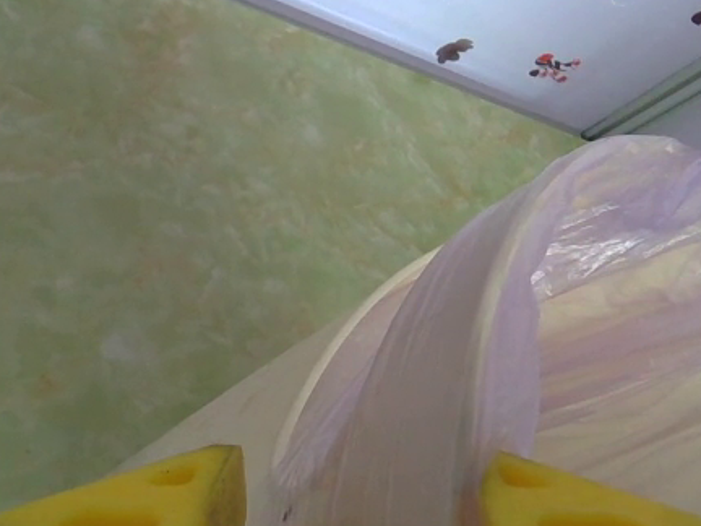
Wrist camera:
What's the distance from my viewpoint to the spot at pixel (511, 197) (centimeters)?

11.8 cm

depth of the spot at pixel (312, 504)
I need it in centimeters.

10.5 cm

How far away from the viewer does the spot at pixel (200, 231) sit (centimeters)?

42.5 cm

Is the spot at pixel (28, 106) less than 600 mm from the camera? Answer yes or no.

Yes

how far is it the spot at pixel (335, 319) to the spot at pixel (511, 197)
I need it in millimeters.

356 mm

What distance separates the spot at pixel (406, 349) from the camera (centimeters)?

10.1 cm

